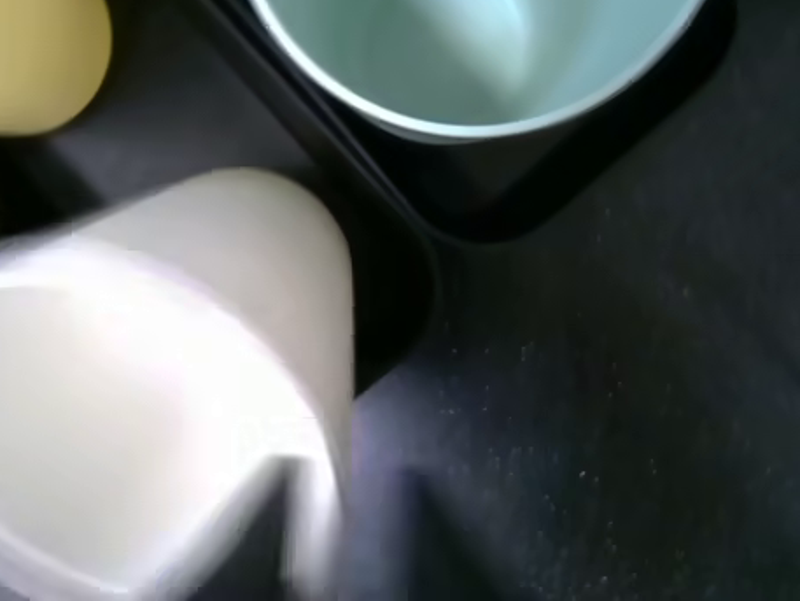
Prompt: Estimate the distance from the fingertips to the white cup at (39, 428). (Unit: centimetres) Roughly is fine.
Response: 6

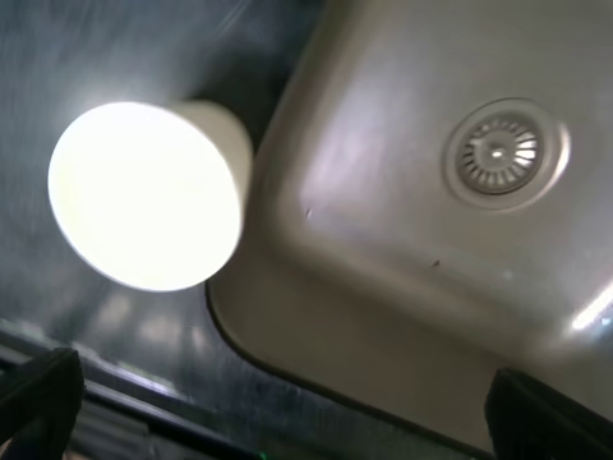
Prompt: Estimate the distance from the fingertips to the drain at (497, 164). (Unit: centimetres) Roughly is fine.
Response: 19

